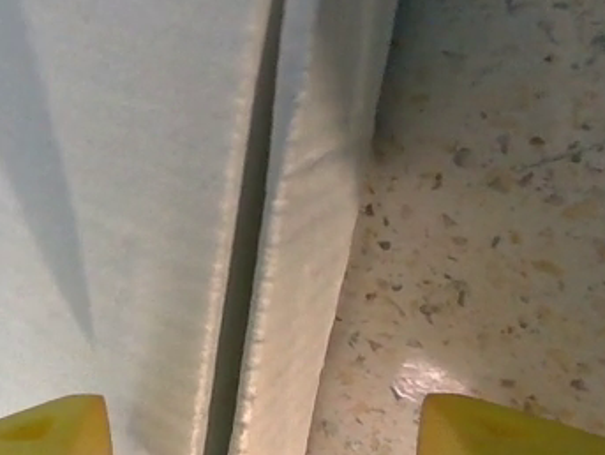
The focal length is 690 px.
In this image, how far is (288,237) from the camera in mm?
83

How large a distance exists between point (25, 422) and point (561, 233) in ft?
0.235

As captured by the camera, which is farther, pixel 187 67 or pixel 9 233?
pixel 9 233

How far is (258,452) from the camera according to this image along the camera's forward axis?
0.312ft

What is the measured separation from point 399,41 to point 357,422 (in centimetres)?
6.2

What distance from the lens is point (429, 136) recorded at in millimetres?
100

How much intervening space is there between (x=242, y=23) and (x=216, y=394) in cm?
4.7

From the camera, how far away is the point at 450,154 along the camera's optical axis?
9.9 centimetres

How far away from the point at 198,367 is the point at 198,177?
25mm

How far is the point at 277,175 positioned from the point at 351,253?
0.113 feet

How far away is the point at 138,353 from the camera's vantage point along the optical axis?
0.315 ft

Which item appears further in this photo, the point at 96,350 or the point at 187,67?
the point at 96,350

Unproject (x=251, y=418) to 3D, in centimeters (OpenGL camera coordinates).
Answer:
(-0.7, -2.4, -8.9)

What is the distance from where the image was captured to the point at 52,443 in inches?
2.98

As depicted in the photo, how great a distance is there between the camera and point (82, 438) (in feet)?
0.265

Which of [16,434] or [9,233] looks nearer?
[16,434]

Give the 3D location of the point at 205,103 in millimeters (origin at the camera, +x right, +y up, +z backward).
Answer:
(-11, 15, -80)

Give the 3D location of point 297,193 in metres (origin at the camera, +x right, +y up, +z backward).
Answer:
(-0.001, 0.004, -0.081)

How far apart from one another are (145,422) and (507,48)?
71 millimetres

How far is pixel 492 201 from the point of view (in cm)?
9.7

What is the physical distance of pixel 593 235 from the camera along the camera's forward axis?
9.2 cm
